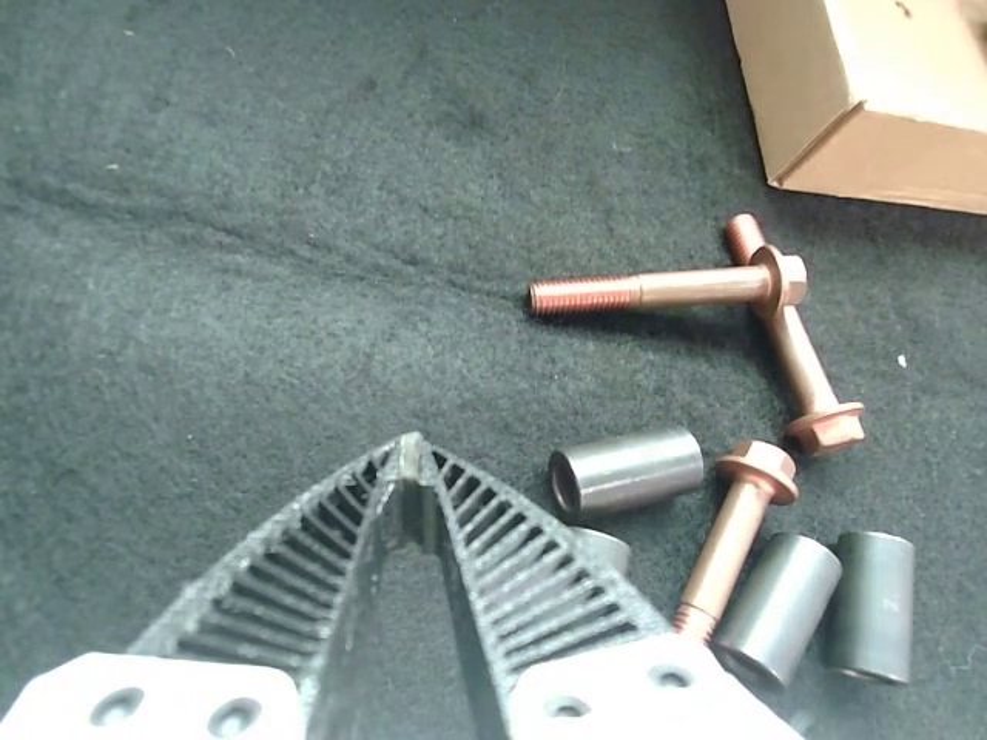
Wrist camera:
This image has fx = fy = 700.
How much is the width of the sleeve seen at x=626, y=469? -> 1.7cm
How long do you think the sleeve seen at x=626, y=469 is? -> 3.7cm
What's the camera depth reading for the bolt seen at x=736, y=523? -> 17.1cm
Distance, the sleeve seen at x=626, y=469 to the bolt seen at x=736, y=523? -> 3.2cm
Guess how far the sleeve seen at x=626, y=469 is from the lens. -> 16.4cm
